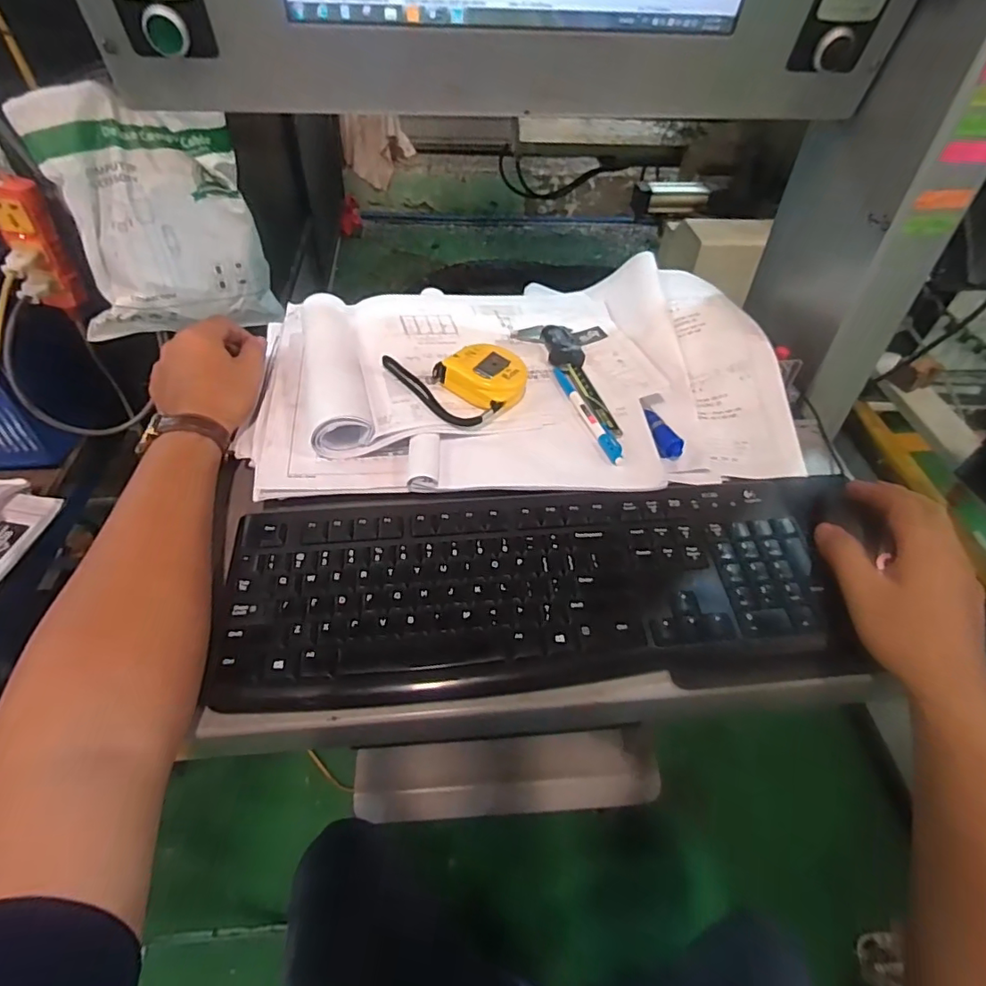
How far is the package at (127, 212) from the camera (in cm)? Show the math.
Endpoints: (93, 81), (169, 332)
Real size ~ 30.3 cm
Size in the image = sqrt((169 - 93)**2 + (332 - 81)**2) = 262 px
Focal length ~ 540 px
Depth = focal length * real size / size in the image = 540 * 30.3 / 262 = 62.5 cm
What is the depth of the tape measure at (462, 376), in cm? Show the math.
Endpoints: (394, 376), (522, 360)
Real size ~ 11.7 cm
Size in the image = sqrt((522 - 394)**2 + (376 - 360)**2) = 129 px
Depth = focal length * real size / size in the image = 540 * 11.7 / 129 = 49.0 cm
